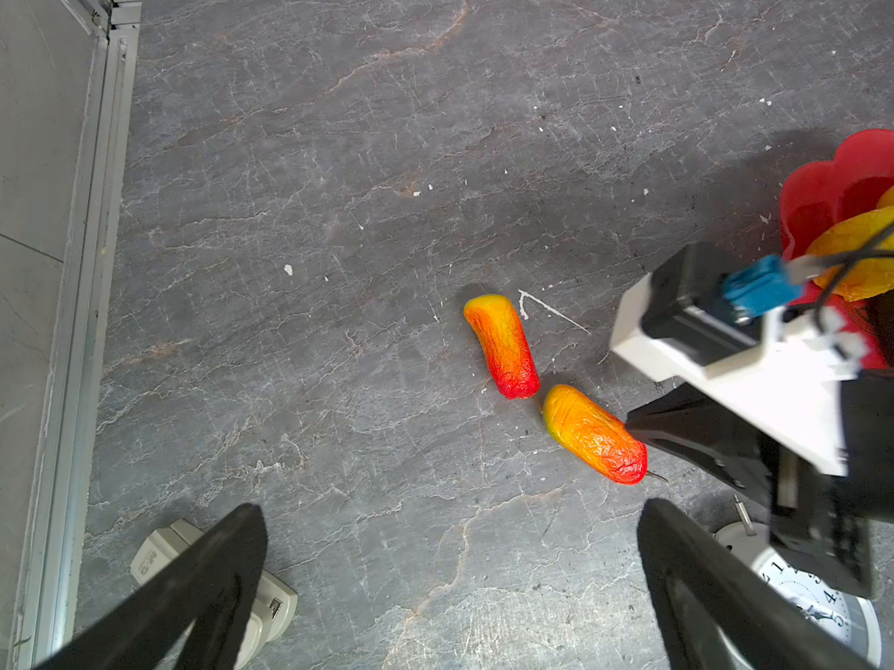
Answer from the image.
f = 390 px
How far ahead of your fingertips is the round yellow fruit located at (x=876, y=276), counting only the way the gripper faces? In cm, please. Return JSON.
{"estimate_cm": 21.6}

What is the lateral distance, with direction, from the gripper tips to the round yellow fruit located at (x=876, y=276)? In cm, please. Return JSON. Use signs: + is left.
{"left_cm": -33.3}

